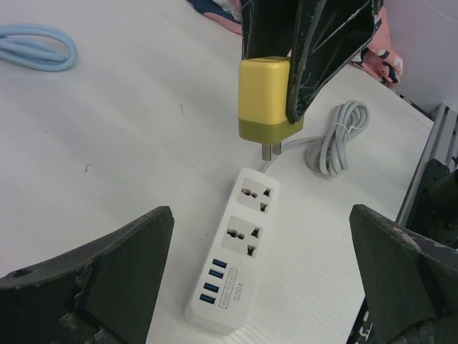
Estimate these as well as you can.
A time-of-flight sensor at the camera times light round trips. Which gives the longer round trip: the yellow plug or the white power strip? Answer in JSON. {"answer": "the white power strip"}
Suppose the photo is turned upside down. Does the white power strip end up nearer the top than the yellow plug? Answer in JSON. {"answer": "yes"}
